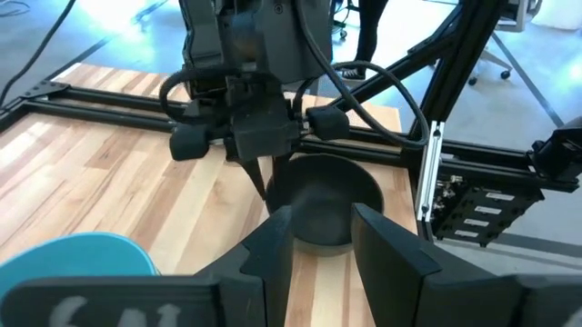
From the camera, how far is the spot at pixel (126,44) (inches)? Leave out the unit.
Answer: 99.5
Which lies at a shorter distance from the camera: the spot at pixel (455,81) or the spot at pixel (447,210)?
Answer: spot at pixel (455,81)
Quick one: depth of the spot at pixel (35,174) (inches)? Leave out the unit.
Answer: 18.3
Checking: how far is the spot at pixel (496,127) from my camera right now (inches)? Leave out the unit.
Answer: 75.4
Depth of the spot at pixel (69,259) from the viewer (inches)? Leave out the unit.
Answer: 10.3
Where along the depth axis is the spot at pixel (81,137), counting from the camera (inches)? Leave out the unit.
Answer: 20.8
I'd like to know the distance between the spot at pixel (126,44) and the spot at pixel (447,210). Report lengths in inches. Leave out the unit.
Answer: 112.6
